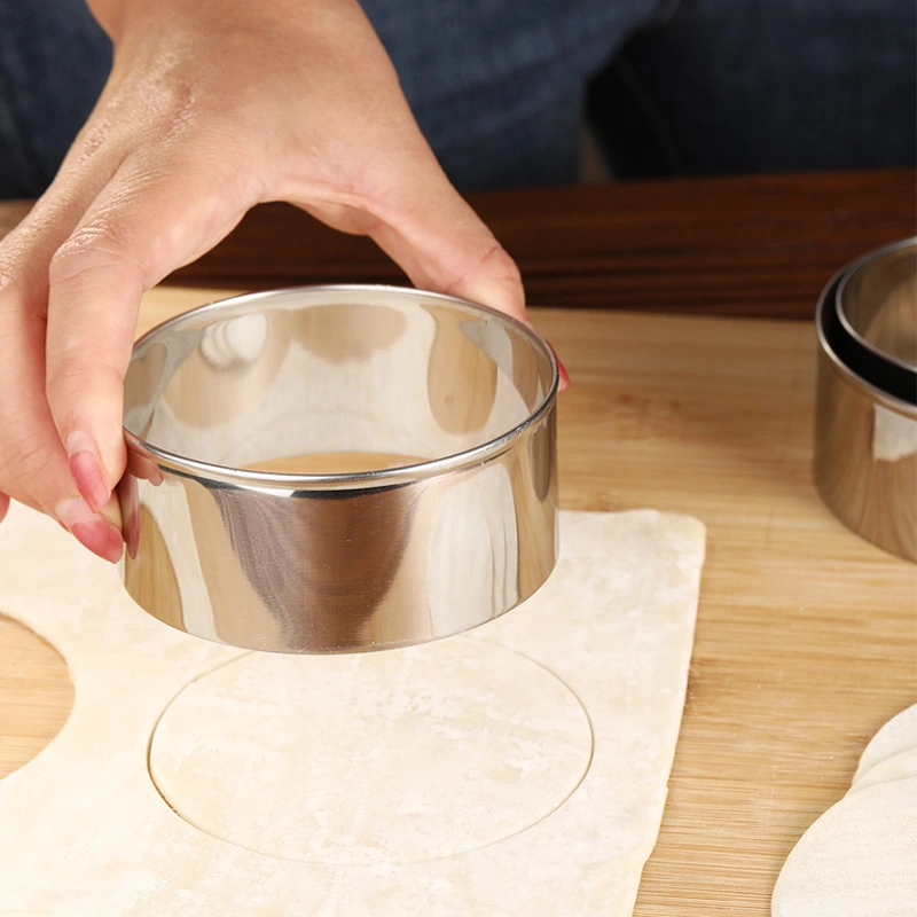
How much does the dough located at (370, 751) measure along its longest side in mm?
90 millimeters.
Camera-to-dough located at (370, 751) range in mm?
404 millimeters.
